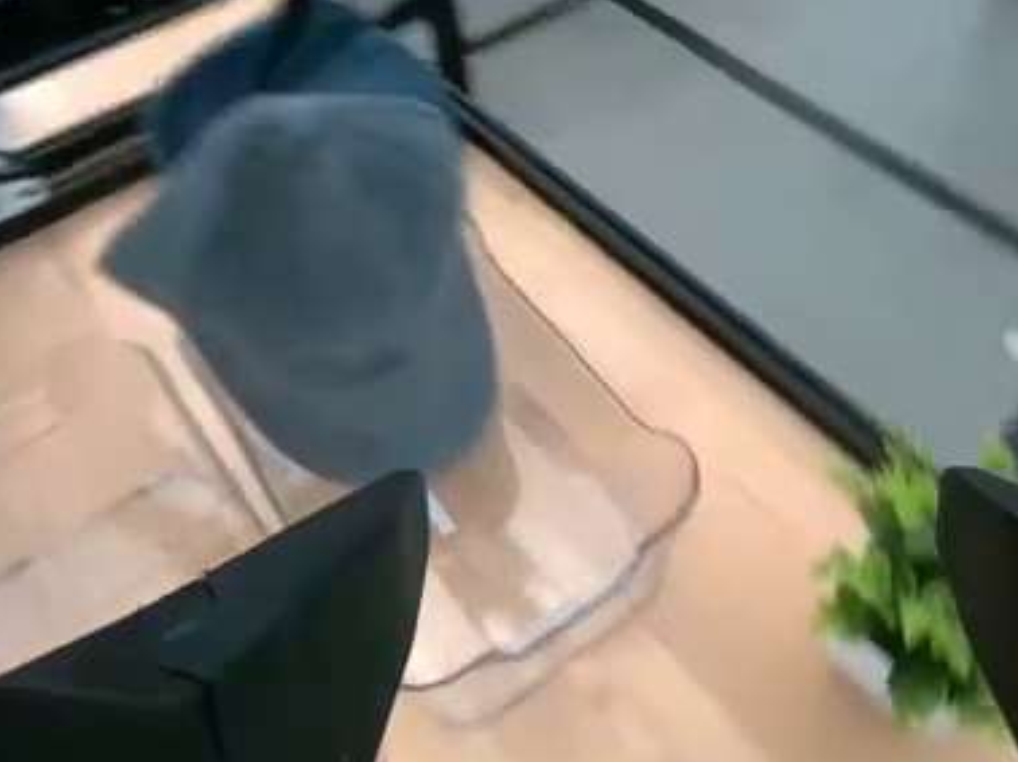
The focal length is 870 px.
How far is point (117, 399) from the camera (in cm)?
55.0
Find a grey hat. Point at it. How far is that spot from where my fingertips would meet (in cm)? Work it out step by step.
Where the fingertips would meet: pixel (678, 503), depth ~ 10.9 cm
Grey hat: pixel (294, 243), depth ~ 37.4 cm
Ahead = object depth - fingertip depth = 37.4 - 10.9 = 26.5 cm
Right of the fingertips ~ -14.0 cm
Down from the fingertips ~ -6.7 cm
Total distance = sqrt(ahead**2 + right**2 + down**2) = sqrt(26.5**2 + (-14.0)**2 + (-6.7)**2) = 30.7 cm
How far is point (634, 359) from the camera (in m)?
0.555
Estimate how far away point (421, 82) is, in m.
0.670
